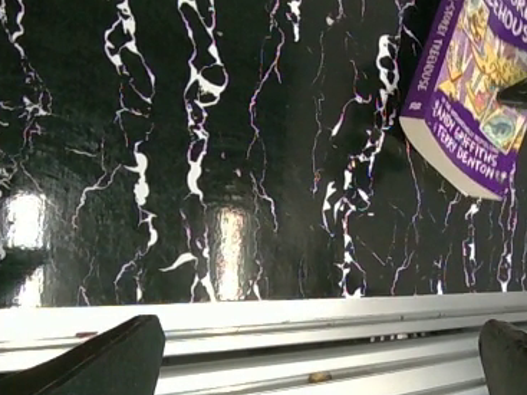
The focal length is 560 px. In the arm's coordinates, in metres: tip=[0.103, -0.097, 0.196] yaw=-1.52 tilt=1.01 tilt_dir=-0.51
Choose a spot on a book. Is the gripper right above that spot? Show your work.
Book: at (490, 36)
Spot straight below the gripper: (87, 278)
Gap right in the picture ~ 0.328 m
Gap up in the picture ~ 0.193 m
Picture right, in the arm's axes = (cos(yaw), sin(yaw)) = (cos(-1.52), sin(-1.52)) = (0.051, -0.999)
Picture up, in the arm's axes = (-sin(yaw), cos(yaw)) = (0.999, 0.051)
Move = gap right * picture right + gap up * picture up = 0.328 * (0.051, -0.999) + 0.193 * (0.999, 0.051) = (0.210, -0.318) m
New position = tip + move = (0.103, -0.097) + (0.210, -0.318) = (0.313, -0.415) m
Distance to move = sqrt(0.210**2 + (-0.318)**2) = 0.381 m
Lined up (within 0.02 m)? 0.381 >= 0.02, so no
